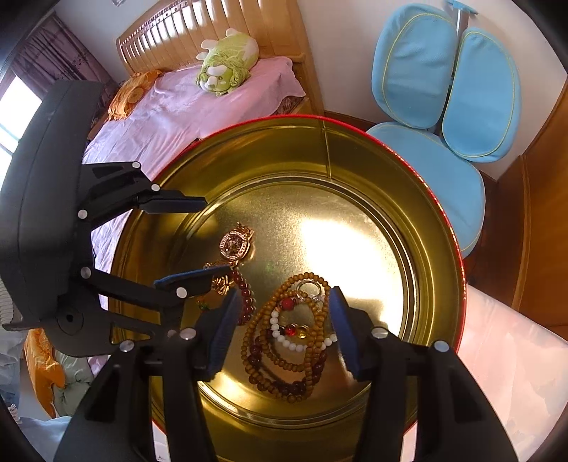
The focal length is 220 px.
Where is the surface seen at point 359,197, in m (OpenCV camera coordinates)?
(0.069, -0.038, 0.197)

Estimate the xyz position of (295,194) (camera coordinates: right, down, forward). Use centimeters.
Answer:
(0.8, -4.2, 21.7)

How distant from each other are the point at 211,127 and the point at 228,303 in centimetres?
70.5

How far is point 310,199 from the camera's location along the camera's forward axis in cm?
21.1

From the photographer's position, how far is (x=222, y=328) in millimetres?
85

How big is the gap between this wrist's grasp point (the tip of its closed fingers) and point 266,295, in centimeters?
6.8

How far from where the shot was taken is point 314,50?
27.70 inches

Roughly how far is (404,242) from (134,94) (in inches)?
70.59

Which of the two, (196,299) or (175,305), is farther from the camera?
(196,299)

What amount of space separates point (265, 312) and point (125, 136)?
1.35 m

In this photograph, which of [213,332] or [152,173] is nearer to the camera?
[213,332]

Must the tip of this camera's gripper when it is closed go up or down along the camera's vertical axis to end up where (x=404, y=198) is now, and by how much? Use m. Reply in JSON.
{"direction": "up", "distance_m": 0.065}

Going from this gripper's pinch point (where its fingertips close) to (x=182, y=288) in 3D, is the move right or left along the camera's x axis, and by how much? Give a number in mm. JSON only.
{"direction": "left", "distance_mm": 67}

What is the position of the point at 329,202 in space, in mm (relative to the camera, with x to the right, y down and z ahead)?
(41, -33, 204)

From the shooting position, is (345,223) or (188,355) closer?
(188,355)

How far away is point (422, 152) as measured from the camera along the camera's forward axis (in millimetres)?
522

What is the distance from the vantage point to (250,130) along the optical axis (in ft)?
0.55

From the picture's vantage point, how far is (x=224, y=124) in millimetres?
618

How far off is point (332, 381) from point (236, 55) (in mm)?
902

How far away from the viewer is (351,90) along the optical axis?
856 mm

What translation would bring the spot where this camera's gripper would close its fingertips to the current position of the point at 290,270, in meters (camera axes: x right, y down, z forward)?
(0.002, -0.006, 0.065)

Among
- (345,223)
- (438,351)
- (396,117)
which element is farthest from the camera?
(396,117)

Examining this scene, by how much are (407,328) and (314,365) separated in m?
0.08

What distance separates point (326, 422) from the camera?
138 mm

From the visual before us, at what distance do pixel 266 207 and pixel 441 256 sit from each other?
166 millimetres

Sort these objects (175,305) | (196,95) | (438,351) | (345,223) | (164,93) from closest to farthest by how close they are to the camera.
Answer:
(438,351)
(175,305)
(345,223)
(196,95)
(164,93)

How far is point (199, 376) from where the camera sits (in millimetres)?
62
